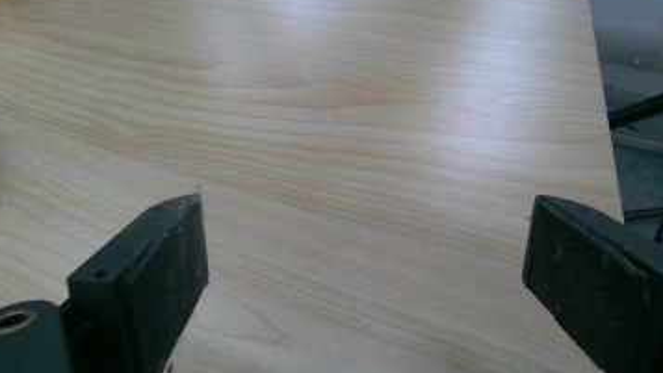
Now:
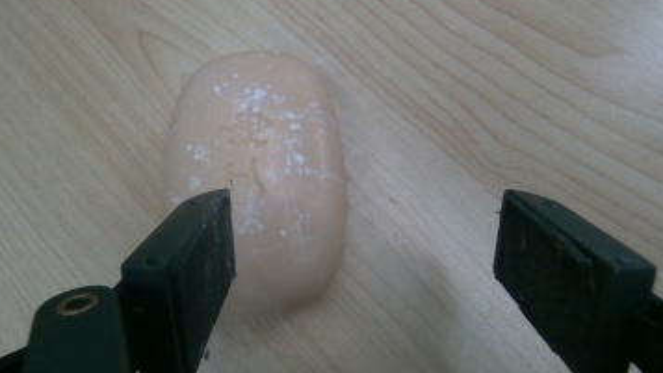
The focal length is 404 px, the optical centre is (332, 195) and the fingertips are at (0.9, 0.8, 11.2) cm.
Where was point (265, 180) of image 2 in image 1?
out of view
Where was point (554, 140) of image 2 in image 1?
[175, 114]
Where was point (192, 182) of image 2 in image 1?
out of view
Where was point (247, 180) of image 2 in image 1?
out of view
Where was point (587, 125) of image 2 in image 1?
[201, 101]
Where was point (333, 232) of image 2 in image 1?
out of view
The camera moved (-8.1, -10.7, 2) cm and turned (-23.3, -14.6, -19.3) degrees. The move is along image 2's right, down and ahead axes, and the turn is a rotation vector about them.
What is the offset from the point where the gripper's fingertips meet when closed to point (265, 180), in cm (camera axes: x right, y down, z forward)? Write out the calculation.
In image 1: out of view, so can't triangulate
Depth by eye ≈ 11.8 cm
Right of the camera = (x − centre x) × depth ÷ focal length = (265 − 332) × 11.8 ÷ 404 = -2.0 cm
Down from the camera = (y − centre y) × depth ÷ focal length = (180 − 195) × 11.8 ÷ 404 = -0.4 cm
Offset = (right, down, depth) − fingertips = (-2.0, -0.4, 11.8) − (0.9, 0.8, 11.2) = (-2.9, -1.2, 0.6) cm
Between the fingers? maybe
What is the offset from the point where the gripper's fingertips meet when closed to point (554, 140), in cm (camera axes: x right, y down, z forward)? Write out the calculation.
In image 1: (175, 114)
Lens distortion: small
Corrected for the turn = (175, 114) rotated by (23.3, 14.6, 19.3) degrees = (335, -111)
Shift in y = -111 − 140 = -251 px
Pixels from centre = -111 − 195 = -306 px
Depth = (focal length × move down − pixels from centre × move ahead) ÷ shift = (404 × (-10.7) − (-306) × 2) ÷ (-251) = (-4322.8 − (-612)) ÷ (-251) = -3710.8 ÷ (-251) = 14.8 cm
Right of the camera = (x − centre x) × depth ÷ focal length = (554 − 332) × 14.8 ÷ 404 = 8.1 cm
Down from the camera = (y − centre y) × depth ÷ focal length = (140 − 195) × 14.8 ÷ 404 = -2.0 cm
Offset = (right, down, depth) − fingertips = (8.1, -2.0, 14.8) − (0.9, 0.8, 11.2) = (7.2, -2.8, 3.6) cm
Between the fingers? no
